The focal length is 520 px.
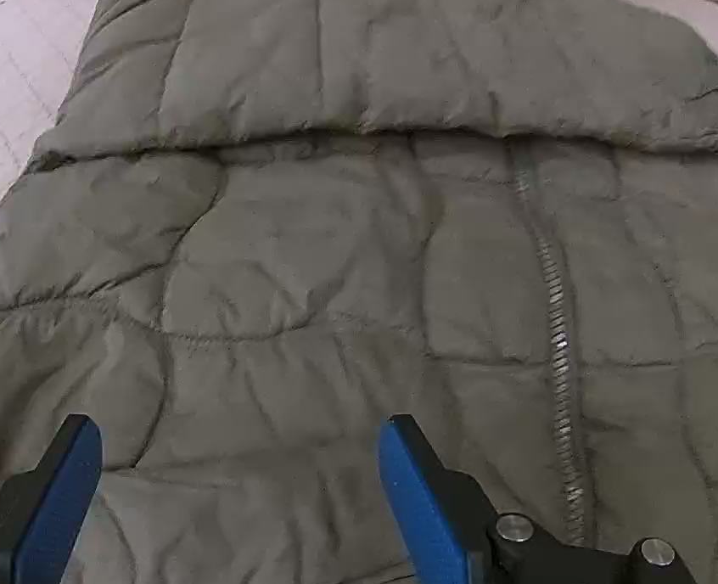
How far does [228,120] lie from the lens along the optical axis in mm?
216

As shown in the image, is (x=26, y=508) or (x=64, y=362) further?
(x=64, y=362)

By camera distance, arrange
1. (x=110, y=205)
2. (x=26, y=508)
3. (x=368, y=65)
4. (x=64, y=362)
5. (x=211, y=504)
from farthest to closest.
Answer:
(x=368, y=65) → (x=110, y=205) → (x=64, y=362) → (x=211, y=504) → (x=26, y=508)

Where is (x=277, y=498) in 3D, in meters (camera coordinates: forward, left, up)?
(0.141, 0.022, -0.060)

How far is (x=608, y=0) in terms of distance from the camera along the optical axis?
0.31 meters

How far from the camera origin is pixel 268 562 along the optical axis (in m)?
0.13

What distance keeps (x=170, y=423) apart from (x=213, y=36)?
186mm

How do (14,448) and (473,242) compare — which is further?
(473,242)

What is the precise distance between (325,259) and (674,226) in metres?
0.19

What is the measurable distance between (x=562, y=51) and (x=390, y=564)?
276 millimetres

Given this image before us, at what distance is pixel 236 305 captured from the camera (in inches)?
7.17

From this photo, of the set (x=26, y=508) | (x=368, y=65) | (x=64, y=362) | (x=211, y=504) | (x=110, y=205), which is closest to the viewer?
(x=26, y=508)

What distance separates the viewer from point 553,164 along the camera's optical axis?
0.26m

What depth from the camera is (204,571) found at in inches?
5.08

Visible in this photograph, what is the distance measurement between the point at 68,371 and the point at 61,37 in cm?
31.7

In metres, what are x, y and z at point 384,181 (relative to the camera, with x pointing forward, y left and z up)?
(0.227, -0.012, 0.048)

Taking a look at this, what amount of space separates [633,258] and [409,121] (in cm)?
12.2

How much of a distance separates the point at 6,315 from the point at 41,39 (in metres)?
0.30

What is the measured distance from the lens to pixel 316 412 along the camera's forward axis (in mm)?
160

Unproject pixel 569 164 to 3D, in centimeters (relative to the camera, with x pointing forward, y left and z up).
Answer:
(25.7, -11.5, 6.6)

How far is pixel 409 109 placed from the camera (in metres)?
0.23

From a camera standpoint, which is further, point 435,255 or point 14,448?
point 435,255

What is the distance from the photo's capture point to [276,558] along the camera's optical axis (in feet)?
0.43
